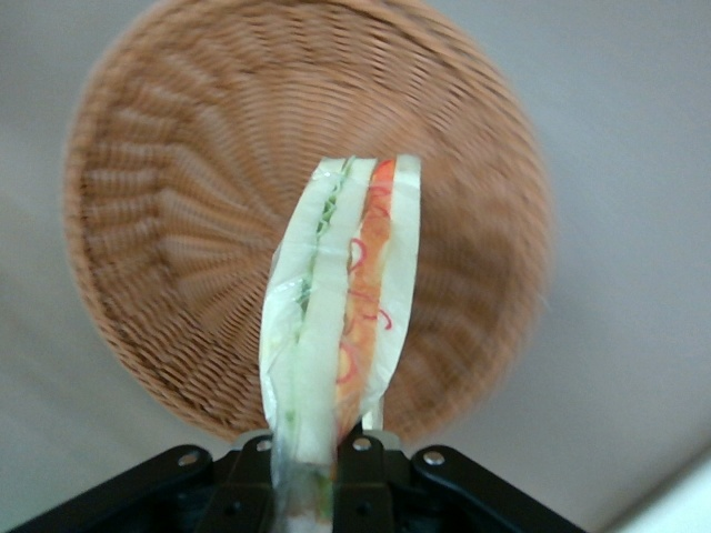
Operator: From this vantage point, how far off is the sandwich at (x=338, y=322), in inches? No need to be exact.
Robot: 5 inches
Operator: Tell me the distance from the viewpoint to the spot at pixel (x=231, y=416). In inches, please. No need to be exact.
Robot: 12 inches
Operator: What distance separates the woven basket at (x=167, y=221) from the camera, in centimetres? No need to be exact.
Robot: 31 centimetres
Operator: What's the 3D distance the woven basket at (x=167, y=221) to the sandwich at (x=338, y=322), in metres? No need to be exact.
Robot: 0.23 metres
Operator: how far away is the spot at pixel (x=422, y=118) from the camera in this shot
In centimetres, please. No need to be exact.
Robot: 26 centimetres
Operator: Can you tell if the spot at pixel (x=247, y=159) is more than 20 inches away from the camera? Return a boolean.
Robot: false
